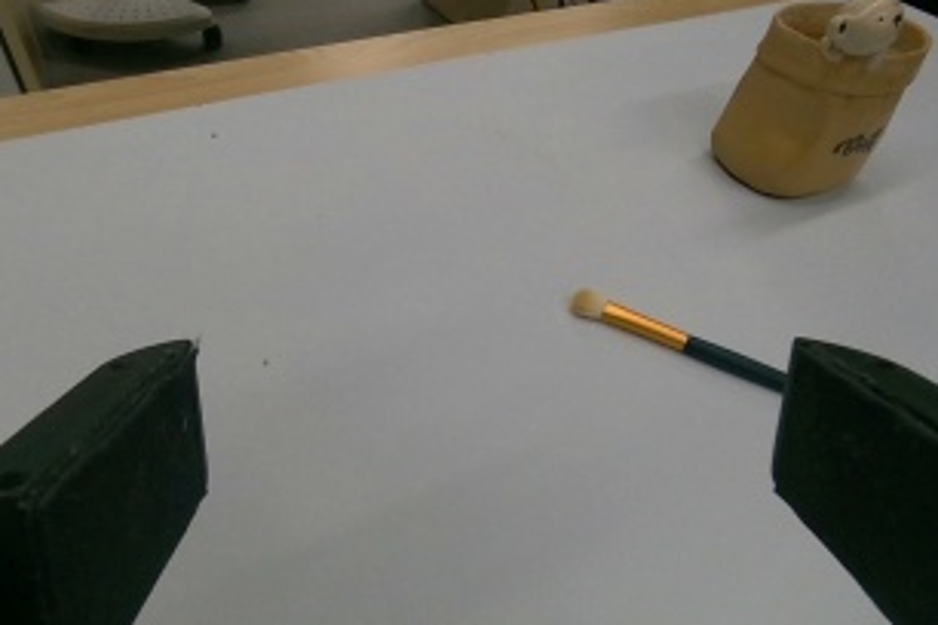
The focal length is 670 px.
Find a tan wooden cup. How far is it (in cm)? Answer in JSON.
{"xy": [810, 108], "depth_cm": 32.2}
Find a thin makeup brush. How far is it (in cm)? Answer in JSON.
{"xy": [593, 307], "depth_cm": 28.4}
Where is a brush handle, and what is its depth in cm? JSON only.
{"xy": [703, 350], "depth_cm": 27.0}
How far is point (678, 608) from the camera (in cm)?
20.1
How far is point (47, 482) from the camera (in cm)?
6.1
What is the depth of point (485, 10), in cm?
176.3
